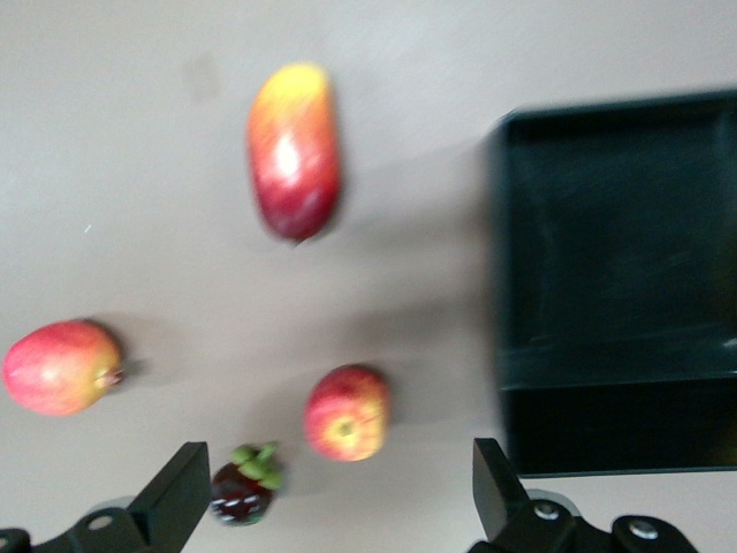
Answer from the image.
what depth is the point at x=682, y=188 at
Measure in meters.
0.336m, roughly.

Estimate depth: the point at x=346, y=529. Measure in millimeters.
I'd estimate 460mm.

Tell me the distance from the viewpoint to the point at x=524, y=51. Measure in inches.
Roughly 12.5in from the viewpoint.

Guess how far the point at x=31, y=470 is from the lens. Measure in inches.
18.3in or so.

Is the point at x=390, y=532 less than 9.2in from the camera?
nope

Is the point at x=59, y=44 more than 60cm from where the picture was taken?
nope

